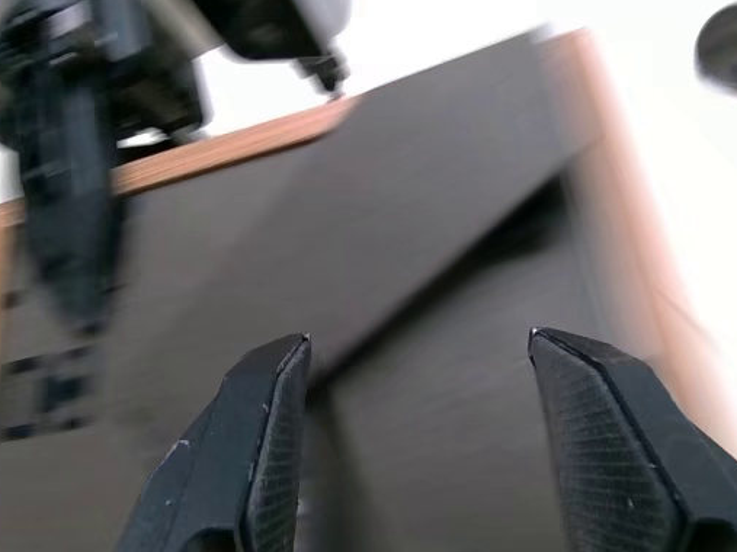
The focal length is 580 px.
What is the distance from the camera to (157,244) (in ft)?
0.474

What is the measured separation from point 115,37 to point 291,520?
0.485 feet

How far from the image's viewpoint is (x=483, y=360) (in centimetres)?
11.1

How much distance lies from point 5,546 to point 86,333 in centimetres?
5.1

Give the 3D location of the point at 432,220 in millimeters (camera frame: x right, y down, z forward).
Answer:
(13, -11, 117)

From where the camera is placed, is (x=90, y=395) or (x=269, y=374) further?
(x=90, y=395)

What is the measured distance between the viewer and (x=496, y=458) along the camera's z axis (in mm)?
102

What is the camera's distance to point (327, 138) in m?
0.136

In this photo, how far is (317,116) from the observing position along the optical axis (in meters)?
0.142

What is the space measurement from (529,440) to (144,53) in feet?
0.491

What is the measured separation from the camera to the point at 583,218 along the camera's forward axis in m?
0.118

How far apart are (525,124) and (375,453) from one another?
7.3 cm

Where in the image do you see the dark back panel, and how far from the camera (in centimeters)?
[388,238], 11.9 centimeters

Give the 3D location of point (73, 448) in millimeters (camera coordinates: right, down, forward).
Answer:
(-68, 40, 130)

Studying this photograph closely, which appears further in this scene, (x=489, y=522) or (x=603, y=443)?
(x=489, y=522)

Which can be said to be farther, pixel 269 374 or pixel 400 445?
pixel 400 445

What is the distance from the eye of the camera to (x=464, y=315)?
0.115m

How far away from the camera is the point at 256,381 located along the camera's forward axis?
77mm
